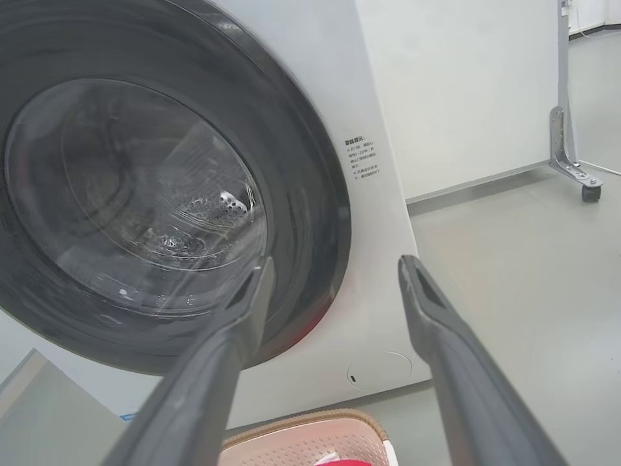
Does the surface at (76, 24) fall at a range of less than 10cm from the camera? no
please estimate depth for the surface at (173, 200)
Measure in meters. roughly 0.424m
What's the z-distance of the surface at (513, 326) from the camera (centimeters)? roughly 56.0cm
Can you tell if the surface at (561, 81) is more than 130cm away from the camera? no
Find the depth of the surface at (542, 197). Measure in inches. roughly 32.2in
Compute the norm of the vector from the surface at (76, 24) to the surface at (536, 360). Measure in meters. roughly 0.725m
